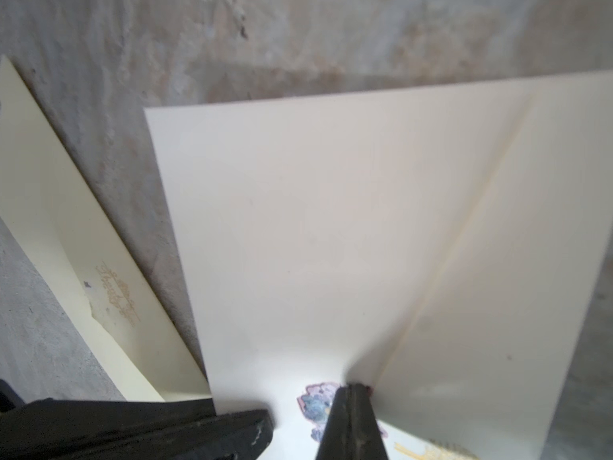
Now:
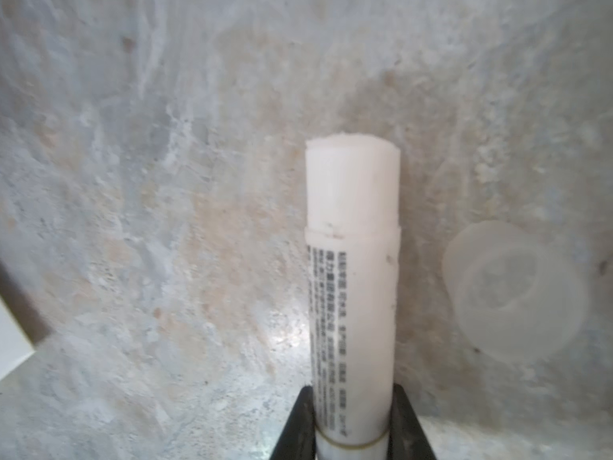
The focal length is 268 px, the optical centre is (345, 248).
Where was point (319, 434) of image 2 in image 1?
moved
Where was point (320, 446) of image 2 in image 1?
moved
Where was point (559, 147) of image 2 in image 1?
out of view
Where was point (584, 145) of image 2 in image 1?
out of view
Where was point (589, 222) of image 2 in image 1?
out of view
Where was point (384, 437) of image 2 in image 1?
moved
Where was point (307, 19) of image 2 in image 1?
out of view
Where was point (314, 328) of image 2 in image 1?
moved
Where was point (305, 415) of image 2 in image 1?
on the gripper
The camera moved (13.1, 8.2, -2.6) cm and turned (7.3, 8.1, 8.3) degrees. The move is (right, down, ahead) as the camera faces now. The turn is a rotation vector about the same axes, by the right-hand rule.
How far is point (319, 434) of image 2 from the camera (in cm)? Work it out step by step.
Same point in image 1: it moved, so can't triangulate
Depth by eye ≈ 7.7 cm
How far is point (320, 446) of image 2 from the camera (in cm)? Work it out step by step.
Same point in image 1: it moved, so can't triangulate
Depth by eye ≈ 7.8 cm
